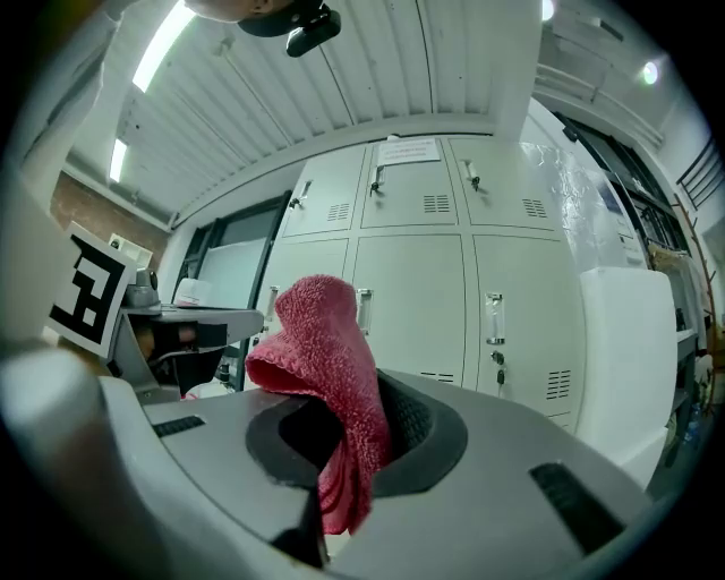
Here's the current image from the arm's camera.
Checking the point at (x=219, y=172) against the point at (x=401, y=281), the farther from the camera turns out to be the point at (x=219, y=172).
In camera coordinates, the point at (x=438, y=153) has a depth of 46.6 cm.
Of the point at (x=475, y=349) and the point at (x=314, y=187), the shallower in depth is the point at (x=475, y=349).
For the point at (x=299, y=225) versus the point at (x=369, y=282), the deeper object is the point at (x=299, y=225).
